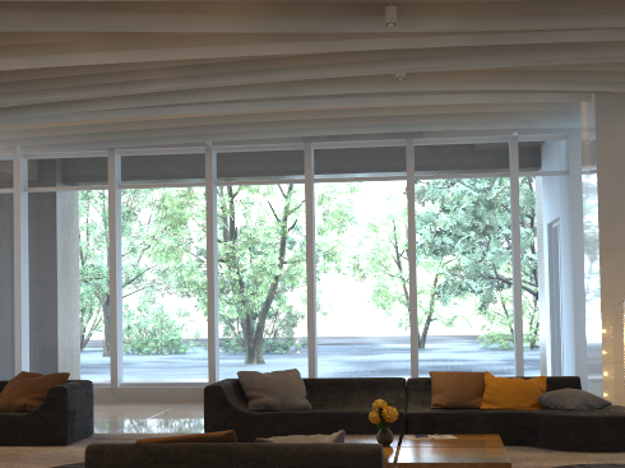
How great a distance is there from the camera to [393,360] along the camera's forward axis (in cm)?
1535

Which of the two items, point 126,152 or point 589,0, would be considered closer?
point 589,0

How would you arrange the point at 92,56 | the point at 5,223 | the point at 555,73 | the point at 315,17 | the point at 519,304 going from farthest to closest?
1. the point at 5,223
2. the point at 519,304
3. the point at 555,73
4. the point at 92,56
5. the point at 315,17

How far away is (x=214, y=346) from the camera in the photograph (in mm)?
15405

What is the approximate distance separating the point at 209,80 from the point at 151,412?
4.83 m

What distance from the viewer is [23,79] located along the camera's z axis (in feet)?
37.8

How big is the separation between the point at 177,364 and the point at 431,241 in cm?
389

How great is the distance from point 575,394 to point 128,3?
534 centimetres

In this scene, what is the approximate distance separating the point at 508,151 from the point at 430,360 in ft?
9.87

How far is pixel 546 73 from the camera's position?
1171cm

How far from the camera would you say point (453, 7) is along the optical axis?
893cm

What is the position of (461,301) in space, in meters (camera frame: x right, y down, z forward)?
(2.00, 0.91, 15.30)

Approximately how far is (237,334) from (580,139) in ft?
17.4

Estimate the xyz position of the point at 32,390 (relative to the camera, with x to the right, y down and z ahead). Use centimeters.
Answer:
(-280, 157, 1121)

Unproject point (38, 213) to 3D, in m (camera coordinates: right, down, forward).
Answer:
(-3.89, -0.29, 16.00)

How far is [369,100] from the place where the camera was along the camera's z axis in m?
12.5

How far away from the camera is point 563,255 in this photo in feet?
49.8

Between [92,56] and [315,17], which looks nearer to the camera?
[315,17]

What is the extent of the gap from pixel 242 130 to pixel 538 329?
4.74 meters

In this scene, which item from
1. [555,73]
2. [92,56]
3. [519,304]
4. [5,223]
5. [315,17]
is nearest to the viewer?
[315,17]

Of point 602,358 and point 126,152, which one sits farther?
point 126,152

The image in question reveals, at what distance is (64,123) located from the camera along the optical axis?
49.5 feet

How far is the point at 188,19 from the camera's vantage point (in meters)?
8.73
